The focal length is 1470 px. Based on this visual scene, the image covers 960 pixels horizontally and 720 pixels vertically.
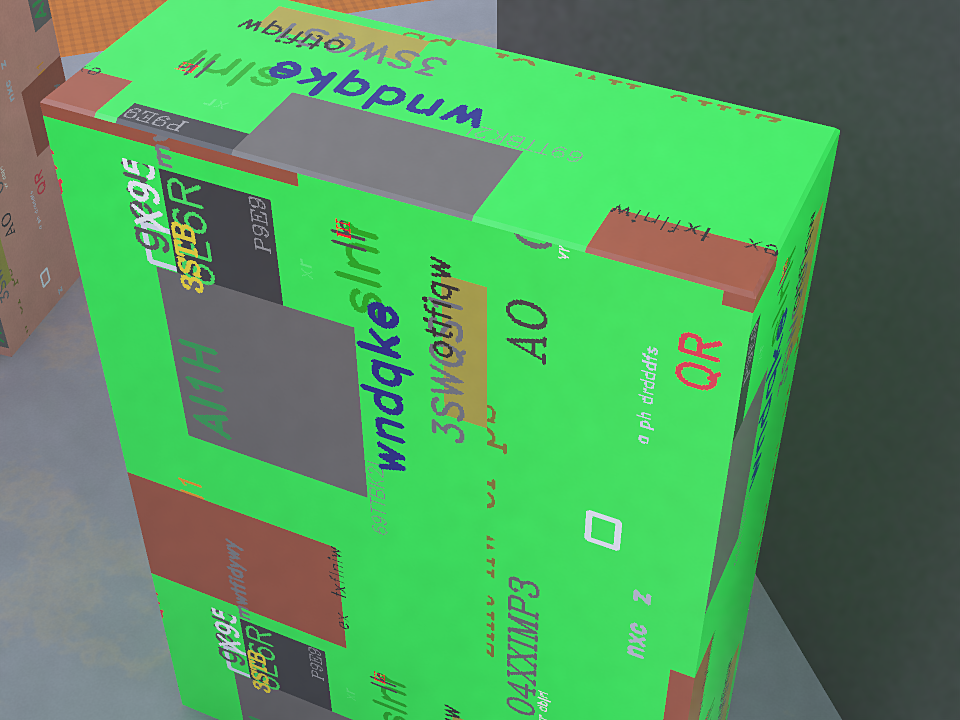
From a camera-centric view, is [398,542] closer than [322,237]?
No

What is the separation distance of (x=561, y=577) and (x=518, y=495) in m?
0.024

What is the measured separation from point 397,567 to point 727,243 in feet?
0.411

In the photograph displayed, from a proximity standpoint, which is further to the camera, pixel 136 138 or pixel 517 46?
pixel 517 46

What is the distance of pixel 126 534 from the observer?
1.585 ft

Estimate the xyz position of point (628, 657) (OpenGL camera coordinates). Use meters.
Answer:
(0.033, -0.066, -0.326)

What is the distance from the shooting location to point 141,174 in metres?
0.295

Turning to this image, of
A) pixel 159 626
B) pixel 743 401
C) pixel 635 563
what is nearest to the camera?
pixel 743 401

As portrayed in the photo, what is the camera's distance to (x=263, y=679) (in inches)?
15.85

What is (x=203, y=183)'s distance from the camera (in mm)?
289

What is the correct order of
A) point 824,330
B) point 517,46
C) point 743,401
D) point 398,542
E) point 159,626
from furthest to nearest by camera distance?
point 517,46 > point 159,626 > point 824,330 > point 398,542 > point 743,401

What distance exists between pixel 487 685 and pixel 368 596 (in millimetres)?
36

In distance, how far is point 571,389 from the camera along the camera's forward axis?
0.280 m

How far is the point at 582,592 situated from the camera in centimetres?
31.8

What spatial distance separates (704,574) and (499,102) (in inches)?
4.08

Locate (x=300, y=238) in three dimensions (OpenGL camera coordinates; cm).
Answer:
(-3.5, 2.4, -28.6)

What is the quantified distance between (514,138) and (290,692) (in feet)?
0.615

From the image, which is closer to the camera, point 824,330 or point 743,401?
point 743,401

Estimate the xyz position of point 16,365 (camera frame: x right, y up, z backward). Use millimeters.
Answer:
(-172, -2, -545)

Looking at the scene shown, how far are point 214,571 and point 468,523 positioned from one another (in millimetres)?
90

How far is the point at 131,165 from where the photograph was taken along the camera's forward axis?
29.4 centimetres

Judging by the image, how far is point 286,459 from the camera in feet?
1.096

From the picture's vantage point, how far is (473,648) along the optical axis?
0.349 meters
